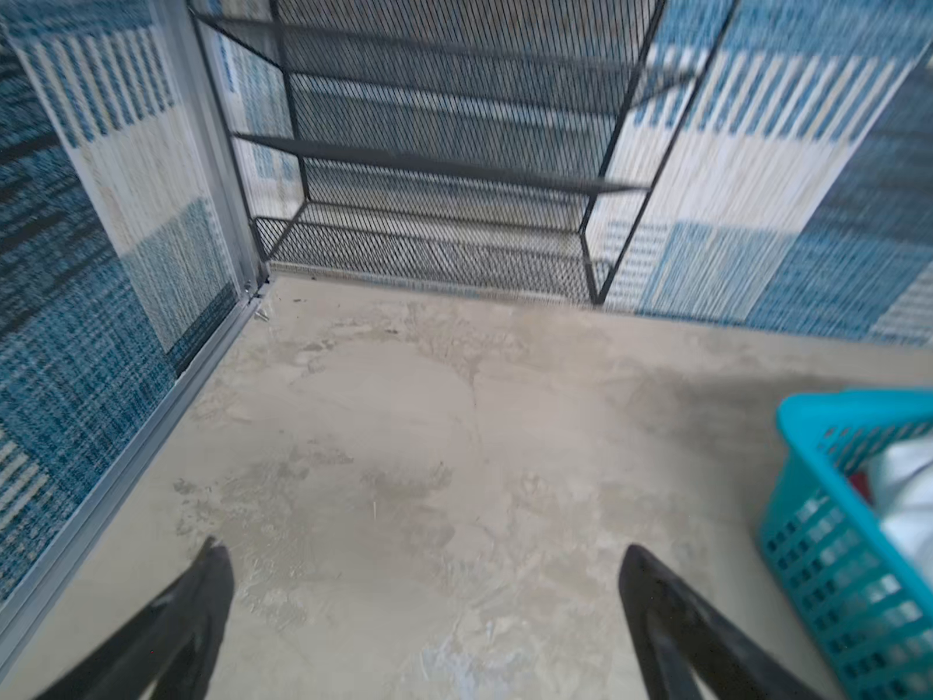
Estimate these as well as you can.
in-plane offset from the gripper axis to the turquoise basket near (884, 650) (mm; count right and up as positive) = (237, -136)
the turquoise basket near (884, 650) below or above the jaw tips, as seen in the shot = below
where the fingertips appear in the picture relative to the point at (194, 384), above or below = below
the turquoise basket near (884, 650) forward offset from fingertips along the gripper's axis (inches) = 1.9
